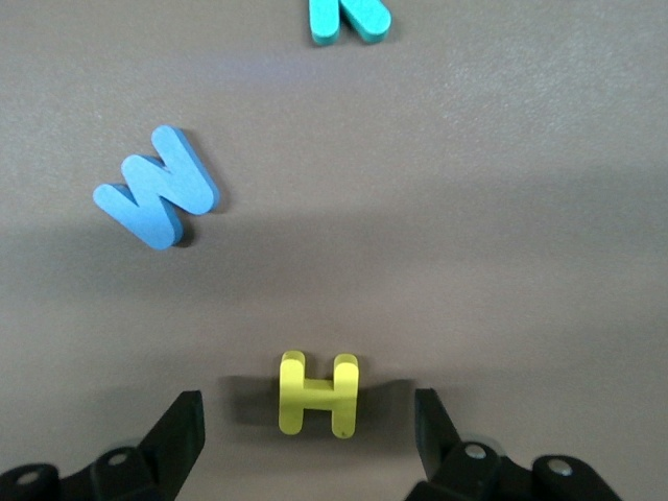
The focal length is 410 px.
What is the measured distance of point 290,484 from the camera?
167 mm

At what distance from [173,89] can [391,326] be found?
0.115m

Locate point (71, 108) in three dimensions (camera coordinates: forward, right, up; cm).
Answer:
(14.2, -9.4, 5.1)

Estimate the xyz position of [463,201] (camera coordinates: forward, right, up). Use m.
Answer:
(0.142, 0.045, 0.018)

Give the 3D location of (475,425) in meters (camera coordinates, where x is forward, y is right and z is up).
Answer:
(0.158, 0.055, -0.068)

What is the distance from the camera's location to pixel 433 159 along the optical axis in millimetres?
140

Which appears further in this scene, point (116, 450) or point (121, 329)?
point (121, 329)

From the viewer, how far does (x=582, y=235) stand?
0.468 ft

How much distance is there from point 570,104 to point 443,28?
0.164 ft

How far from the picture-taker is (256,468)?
0.167 metres

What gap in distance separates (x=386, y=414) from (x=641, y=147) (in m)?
0.133

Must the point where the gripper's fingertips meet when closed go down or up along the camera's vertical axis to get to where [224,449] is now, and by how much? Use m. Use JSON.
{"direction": "down", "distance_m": 0.022}

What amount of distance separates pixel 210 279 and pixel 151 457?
0.062 meters

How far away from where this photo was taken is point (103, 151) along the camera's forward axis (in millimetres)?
144

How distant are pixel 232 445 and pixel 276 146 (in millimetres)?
121

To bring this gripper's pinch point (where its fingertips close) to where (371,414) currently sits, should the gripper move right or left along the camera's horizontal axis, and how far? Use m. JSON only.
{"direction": "right", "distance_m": 0.025}

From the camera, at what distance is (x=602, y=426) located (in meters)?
0.156

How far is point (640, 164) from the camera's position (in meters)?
0.137

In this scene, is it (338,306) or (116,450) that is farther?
(338,306)

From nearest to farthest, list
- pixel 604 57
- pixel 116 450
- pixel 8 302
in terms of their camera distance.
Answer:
pixel 116 450, pixel 604 57, pixel 8 302

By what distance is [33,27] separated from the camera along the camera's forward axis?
13.7 centimetres

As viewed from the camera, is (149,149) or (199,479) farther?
(199,479)

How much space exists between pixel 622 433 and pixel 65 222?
0.750 ft

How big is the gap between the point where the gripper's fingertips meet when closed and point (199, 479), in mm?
59

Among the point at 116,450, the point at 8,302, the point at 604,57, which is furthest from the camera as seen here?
the point at 8,302

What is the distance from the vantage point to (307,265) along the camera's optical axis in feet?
0.489

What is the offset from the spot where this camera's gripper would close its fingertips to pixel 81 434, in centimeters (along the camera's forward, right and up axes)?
(0.3, -9.5, -1.7)
